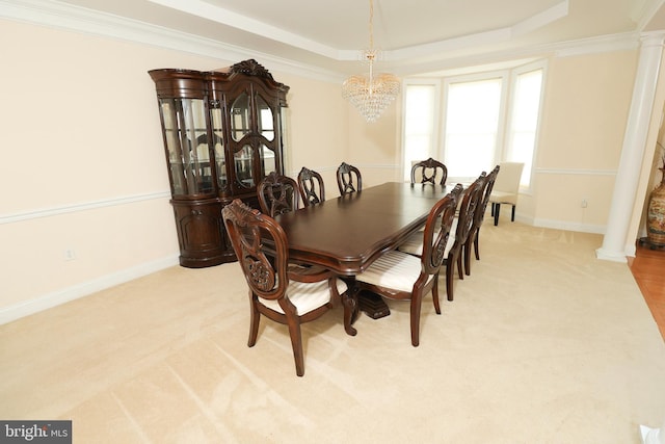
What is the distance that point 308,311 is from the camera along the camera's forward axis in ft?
5.99

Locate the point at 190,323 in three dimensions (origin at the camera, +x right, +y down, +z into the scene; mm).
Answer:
(-1078, 774, 2402)

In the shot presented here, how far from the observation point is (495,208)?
4742 mm

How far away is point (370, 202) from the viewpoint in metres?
2.89

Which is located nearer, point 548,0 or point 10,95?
point 10,95

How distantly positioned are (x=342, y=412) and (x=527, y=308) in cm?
177

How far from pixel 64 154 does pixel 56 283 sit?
111 centimetres

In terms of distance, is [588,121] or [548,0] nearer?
[548,0]

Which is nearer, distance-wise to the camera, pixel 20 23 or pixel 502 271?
pixel 20 23

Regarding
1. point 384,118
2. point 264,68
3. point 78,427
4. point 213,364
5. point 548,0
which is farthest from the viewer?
point 384,118

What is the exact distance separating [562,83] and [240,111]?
13.5 ft

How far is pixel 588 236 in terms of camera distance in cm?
416

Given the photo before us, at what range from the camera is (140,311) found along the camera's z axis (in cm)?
260

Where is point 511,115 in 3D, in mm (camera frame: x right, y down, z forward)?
(2859, -1691, 5043)

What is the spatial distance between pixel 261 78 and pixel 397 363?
3204 millimetres

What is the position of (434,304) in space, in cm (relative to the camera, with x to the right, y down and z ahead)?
(78, 62, 241)

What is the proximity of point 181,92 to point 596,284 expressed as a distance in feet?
14.1

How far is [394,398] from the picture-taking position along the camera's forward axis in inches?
66.2

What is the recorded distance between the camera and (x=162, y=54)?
3.17m

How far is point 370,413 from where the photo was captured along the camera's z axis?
1.60m

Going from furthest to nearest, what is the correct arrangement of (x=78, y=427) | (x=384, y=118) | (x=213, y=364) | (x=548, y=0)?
(x=384, y=118) → (x=548, y=0) → (x=213, y=364) → (x=78, y=427)

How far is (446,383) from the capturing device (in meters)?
1.78

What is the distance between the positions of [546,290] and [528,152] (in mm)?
2881
